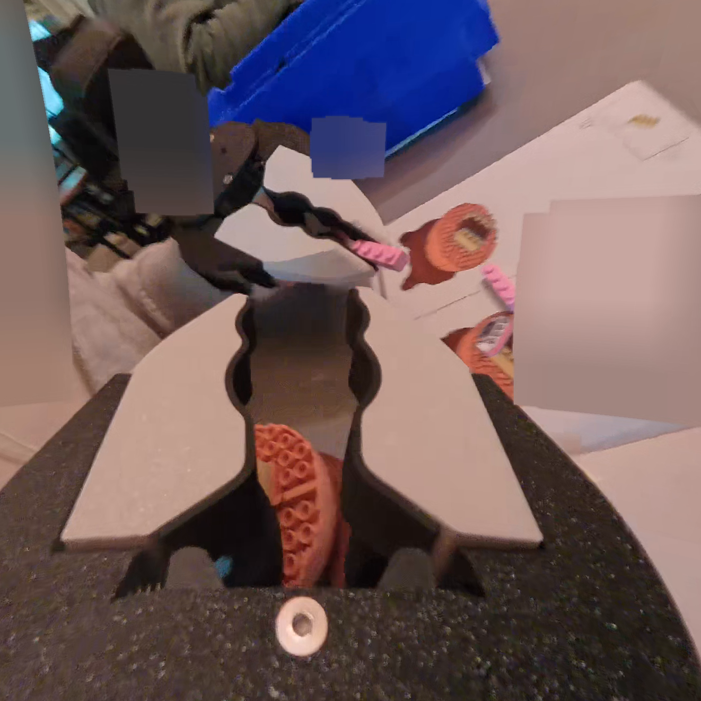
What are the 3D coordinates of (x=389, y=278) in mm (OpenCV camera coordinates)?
(23, -49, 284)

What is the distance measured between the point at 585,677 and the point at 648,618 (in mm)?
16

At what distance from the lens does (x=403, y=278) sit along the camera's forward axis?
0.28 m

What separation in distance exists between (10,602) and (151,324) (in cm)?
33.3

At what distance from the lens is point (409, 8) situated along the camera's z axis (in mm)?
271

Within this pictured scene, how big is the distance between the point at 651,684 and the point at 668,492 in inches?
4.70

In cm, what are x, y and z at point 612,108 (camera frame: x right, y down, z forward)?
(14.4, -13.7, 25.2)

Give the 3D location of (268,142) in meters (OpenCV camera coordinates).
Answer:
(-0.049, -0.119, 0.235)

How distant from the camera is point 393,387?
0.298ft

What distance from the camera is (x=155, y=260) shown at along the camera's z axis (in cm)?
34.6

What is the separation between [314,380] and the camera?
27.3 cm

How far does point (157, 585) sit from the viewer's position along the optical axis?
6.5 centimetres

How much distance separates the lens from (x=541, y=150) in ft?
0.87

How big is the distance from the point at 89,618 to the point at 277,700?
0.02m

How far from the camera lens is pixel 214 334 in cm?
10.1

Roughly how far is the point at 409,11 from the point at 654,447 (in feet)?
0.93

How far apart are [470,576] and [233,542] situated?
0.04 m

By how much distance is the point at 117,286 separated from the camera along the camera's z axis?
1.147 feet
